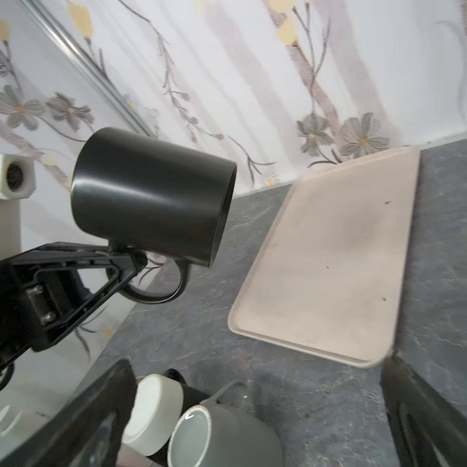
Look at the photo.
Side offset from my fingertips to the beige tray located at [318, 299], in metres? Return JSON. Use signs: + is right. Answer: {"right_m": 0.093}
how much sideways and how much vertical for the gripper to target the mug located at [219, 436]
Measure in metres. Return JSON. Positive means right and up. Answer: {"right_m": -0.032, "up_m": -0.179}
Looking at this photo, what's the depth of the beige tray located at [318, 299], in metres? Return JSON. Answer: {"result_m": 0.386}
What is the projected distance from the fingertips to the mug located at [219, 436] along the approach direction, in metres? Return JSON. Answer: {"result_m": 0.070}
